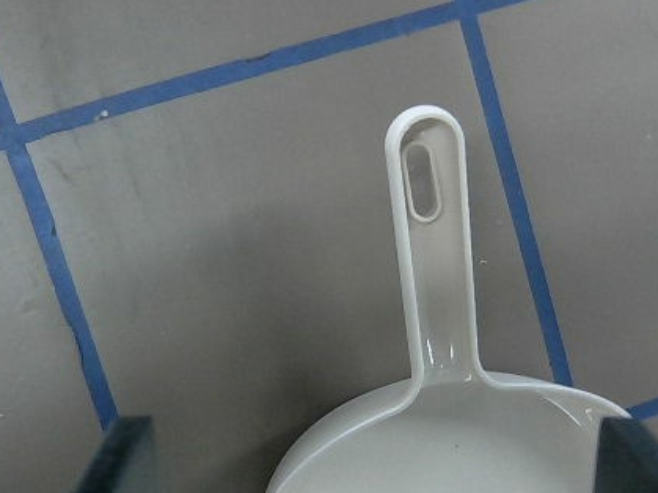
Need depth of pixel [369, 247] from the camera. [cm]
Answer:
38.8
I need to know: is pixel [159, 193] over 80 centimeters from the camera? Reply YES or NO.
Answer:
NO.
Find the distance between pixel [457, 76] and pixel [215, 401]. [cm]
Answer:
21.6
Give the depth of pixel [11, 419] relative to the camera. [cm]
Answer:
36.4
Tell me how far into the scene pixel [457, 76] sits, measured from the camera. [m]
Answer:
0.394
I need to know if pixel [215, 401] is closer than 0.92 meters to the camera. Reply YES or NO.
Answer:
YES.
